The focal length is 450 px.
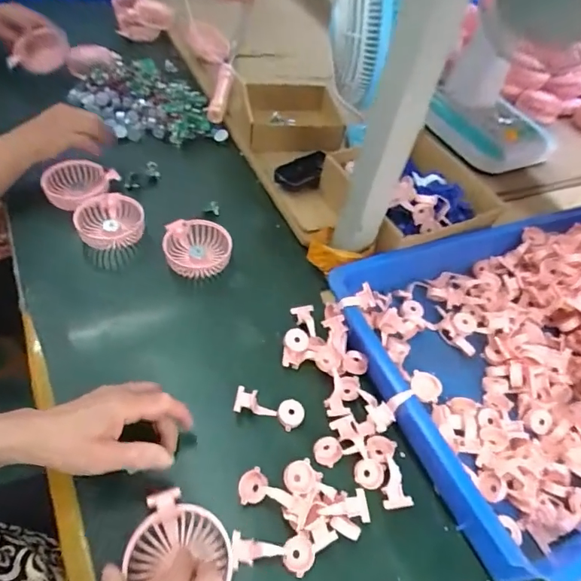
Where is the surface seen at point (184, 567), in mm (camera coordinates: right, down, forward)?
(-86, 224, 368)

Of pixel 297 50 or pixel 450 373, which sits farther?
pixel 297 50

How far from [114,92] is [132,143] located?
12.3 centimetres

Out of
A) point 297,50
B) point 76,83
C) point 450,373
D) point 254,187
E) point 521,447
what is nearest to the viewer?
point 521,447

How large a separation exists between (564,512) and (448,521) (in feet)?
0.368

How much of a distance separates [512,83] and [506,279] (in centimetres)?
54.3

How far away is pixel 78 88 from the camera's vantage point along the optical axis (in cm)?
84.3

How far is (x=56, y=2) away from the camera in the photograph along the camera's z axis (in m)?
1.097

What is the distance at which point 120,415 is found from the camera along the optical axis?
0.415 meters

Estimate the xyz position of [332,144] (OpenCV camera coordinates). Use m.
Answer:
(0.069, -0.240, 0.747)

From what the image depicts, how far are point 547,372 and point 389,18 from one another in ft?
1.645

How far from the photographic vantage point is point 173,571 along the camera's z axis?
0.356 m

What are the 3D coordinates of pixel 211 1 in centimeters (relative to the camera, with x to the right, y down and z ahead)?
(-20.4, -74.1, 116.4)

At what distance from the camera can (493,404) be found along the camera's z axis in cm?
52.6

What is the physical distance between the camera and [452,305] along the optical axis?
24.55 inches

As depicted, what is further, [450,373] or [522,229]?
[522,229]

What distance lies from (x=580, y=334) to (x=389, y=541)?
36.5 cm

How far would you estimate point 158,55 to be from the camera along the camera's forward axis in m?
0.965

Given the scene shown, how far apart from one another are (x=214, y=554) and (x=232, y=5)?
1.197 meters

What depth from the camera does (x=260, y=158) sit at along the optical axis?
30.21 inches

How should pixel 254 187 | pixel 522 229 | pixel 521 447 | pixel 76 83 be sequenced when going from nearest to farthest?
pixel 521 447 → pixel 522 229 → pixel 254 187 → pixel 76 83

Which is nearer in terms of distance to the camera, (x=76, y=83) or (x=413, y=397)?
(x=413, y=397)

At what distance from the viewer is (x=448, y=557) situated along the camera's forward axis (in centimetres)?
43.5
